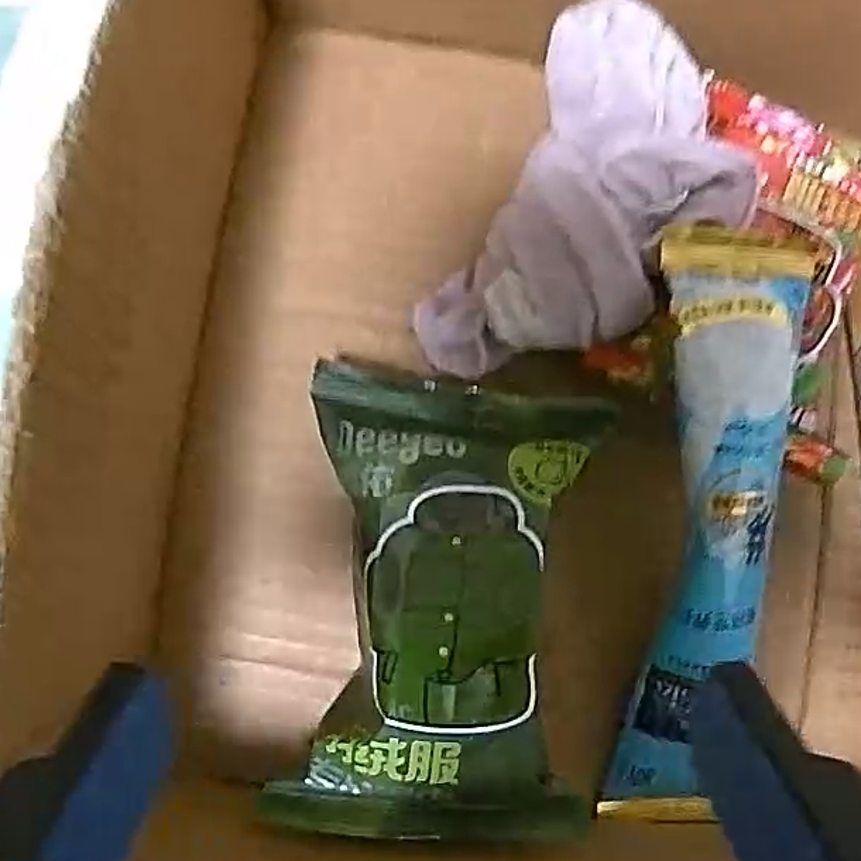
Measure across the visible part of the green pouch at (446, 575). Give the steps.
Physical size ≈ 11.8 cm
Opposite edges: (423, 841), (464, 381)
Size in pixels = sqrt((464 - 423)^2 + (841 - 381)^2) = 462 px
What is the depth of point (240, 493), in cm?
24.8
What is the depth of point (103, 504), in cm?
18.9
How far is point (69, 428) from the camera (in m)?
0.167
